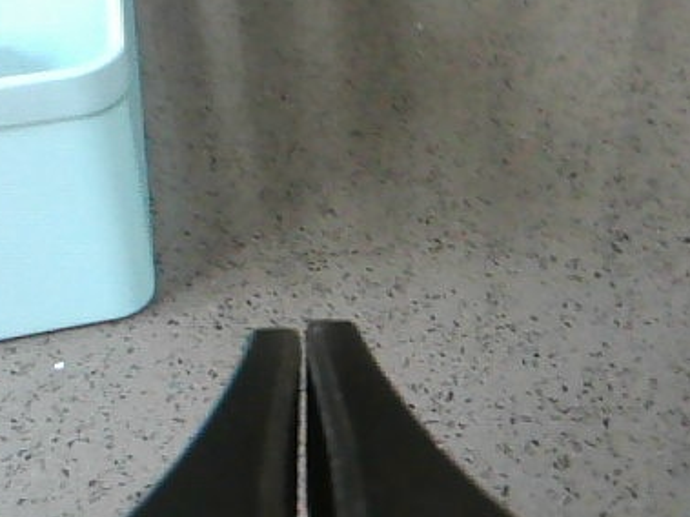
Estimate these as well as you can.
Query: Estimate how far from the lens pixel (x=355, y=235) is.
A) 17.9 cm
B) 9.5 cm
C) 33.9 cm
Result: C
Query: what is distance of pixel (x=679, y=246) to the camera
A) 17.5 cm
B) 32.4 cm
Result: B
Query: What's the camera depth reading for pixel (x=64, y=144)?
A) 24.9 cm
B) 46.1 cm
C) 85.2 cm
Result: A
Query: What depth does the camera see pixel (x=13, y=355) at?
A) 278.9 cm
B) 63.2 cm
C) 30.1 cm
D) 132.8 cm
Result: C
